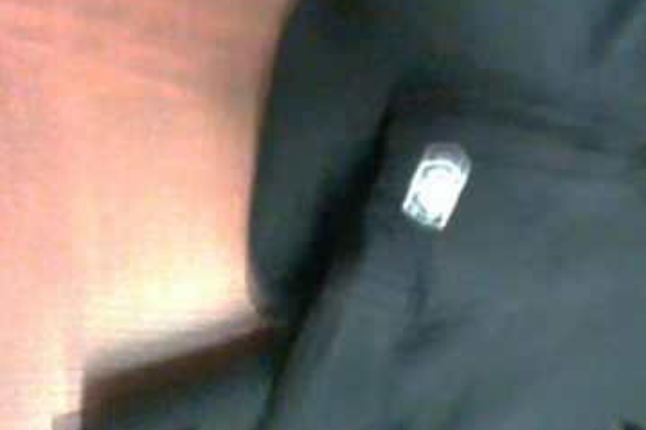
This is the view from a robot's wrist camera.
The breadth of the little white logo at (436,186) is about 2.0 cm.
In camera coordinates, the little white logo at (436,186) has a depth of 24.1 cm.
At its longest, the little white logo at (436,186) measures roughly 3.7 cm.
